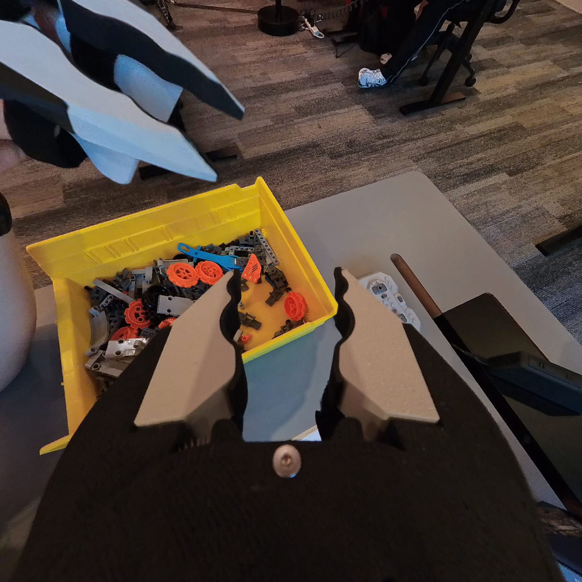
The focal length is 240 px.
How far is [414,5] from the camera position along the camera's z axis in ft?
5.656

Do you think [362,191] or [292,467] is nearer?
[292,467]

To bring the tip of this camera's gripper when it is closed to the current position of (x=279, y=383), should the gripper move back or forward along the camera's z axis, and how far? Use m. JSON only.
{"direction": "forward", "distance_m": 0.163}

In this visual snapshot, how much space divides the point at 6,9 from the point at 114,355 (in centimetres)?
26.9

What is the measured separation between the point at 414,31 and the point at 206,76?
2296 mm

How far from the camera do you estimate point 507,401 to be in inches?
12.50

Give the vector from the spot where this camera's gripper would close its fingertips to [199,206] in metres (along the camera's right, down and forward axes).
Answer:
(-0.117, -0.097, 0.165)

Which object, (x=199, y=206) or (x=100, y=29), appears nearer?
(x=100, y=29)

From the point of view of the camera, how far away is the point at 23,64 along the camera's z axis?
99 millimetres

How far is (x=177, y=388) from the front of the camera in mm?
69

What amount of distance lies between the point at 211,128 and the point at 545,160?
7.333 ft

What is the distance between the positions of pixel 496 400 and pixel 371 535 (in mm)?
401

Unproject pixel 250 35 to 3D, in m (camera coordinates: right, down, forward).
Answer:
(-0.358, -2.246, 2.142)

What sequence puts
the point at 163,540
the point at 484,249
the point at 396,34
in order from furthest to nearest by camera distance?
the point at 396,34 → the point at 484,249 → the point at 163,540

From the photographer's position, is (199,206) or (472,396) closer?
(472,396)

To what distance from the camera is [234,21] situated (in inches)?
87.88

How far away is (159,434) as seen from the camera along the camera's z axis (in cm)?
5.8

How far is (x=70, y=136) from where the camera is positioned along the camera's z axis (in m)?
0.132

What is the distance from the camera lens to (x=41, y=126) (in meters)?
0.121

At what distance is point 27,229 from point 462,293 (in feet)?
5.953

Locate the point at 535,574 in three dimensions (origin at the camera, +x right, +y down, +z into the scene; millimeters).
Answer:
(40, 46, 40)

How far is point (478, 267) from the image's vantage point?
1.328 feet

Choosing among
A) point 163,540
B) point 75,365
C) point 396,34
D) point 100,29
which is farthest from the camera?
point 396,34

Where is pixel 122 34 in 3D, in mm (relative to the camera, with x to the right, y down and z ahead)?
(-90, -138, 131)

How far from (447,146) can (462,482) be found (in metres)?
2.154

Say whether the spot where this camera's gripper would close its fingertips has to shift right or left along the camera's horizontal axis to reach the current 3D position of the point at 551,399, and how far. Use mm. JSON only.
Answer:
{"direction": "right", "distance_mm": 337}

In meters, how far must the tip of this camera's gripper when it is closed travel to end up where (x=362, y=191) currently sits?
0.381
